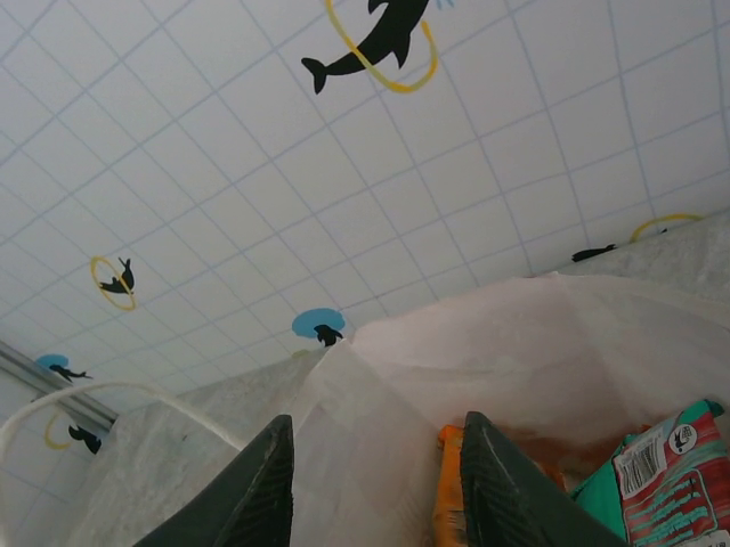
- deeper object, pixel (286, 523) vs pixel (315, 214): pixel (315, 214)
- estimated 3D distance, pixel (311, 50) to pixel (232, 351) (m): 0.507
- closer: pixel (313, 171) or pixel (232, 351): pixel (313, 171)
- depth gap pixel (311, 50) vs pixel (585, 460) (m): 0.144
